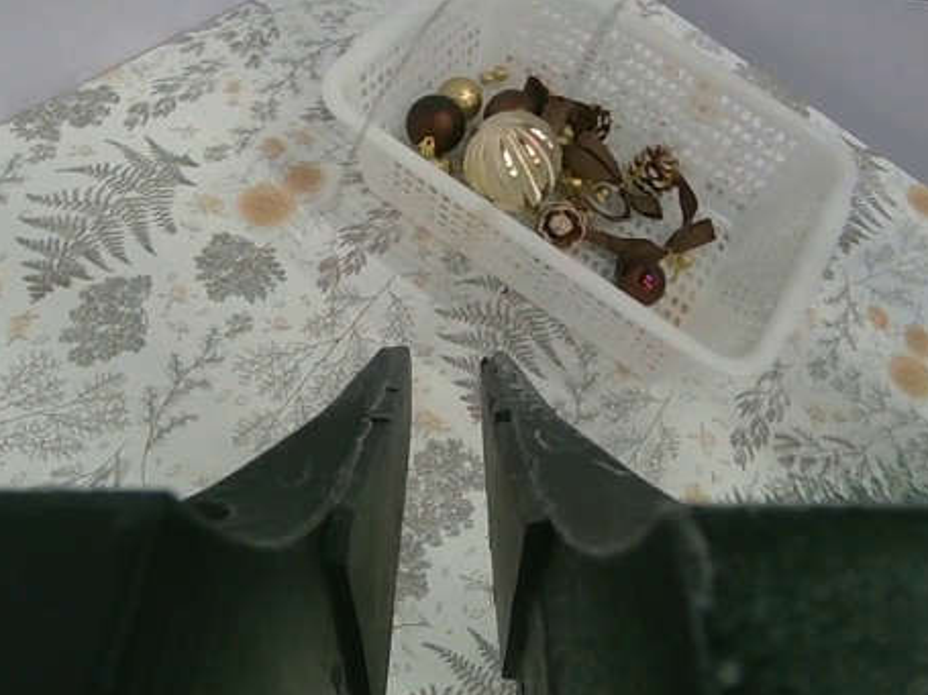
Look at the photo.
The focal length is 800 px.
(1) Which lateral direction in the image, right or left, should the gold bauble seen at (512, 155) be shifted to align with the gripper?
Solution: left
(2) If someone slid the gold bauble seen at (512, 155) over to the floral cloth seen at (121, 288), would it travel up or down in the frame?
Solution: down
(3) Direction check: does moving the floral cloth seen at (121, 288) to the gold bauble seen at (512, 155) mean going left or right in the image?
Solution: right
